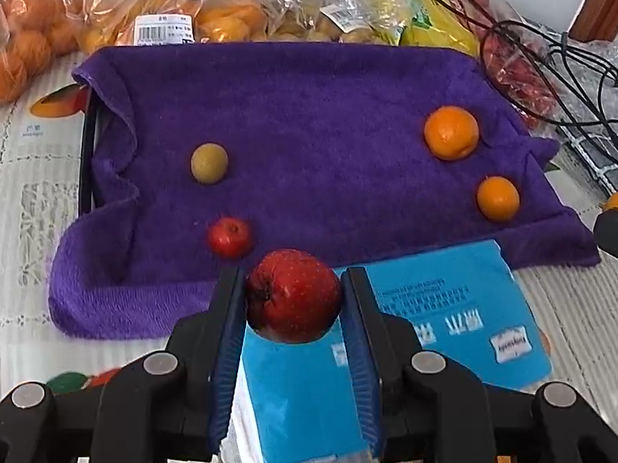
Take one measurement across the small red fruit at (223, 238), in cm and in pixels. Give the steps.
True span ≈ 2.5 cm
Edge pixels: (207, 240), (251, 235)
Apparent span = sqrt((251 - 207)^2 + (240 - 235)^2) = 44 px
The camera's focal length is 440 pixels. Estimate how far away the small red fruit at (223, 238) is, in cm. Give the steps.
Depth = focal length * true span / apparent span = 440 * 2.5 / 44 = 25.0 cm
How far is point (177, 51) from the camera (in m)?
0.33
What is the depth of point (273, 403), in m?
0.15
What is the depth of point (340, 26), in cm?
37.7
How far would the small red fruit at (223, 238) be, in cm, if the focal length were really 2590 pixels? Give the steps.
Depth = focal length * true span / apparent span = 2590 * 2.5 / 44 = 147.2 cm
